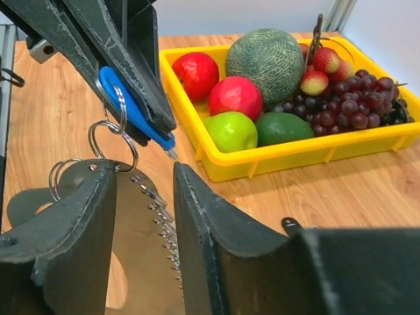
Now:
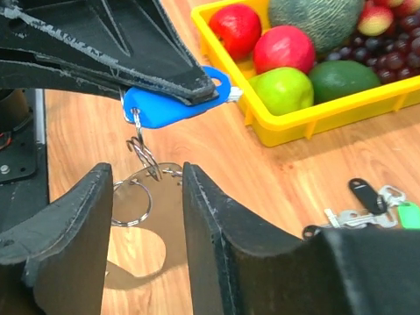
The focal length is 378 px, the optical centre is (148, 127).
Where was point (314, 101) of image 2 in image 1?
[257, 144]
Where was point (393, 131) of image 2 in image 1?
[323, 179]
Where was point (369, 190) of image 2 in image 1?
[298, 228]
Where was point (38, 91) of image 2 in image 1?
[4, 106]
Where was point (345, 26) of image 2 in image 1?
[289, 84]
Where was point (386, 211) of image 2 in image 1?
hidden
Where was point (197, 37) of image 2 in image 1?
[162, 76]
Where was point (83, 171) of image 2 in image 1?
[39, 186]
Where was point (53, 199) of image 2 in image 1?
[5, 210]
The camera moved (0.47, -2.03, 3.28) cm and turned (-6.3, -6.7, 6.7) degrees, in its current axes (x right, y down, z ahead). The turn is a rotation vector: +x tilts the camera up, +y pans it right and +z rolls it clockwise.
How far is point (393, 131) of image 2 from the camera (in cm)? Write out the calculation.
In image 1: (323, 179)
Lens distortion: small
With the camera's turn undone = (323, 179) rotated by (6.3, 6.7, -6.7) degrees = (381, 115)
Shift in y = 115 − 131 = -16 px
Pixels from centre = 115 − 127 = -12 px
Depth = (focal length × move down − pixels from centre × move ahead) ÷ shift = (378 × (-2.03) − (-12) × 3.28) ÷ (-16) = (-767.34 − (-39.36)) ÷ (-16) = -727.98 ÷ (-16) = 45.5 cm
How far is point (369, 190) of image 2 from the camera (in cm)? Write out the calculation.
In image 1: (298, 228)
Lens distortion: small
With the camera's turn undone = (298, 228) rotated by (6.3, 6.7, -6.7) degrees = (357, 168)
Shift in y = 168 − 190 = -22 px
Pixels from centre = 168 − 127 = 41 px
Depth = (focal length × move down − pixels from centre × move ahead) ÷ shift = (378 × (-2.03) − 41 × 3.28) ÷ (-22) = (-767.34 − 134.48) ÷ (-22) = -901.82 ÷ (-22) = 41.0 cm
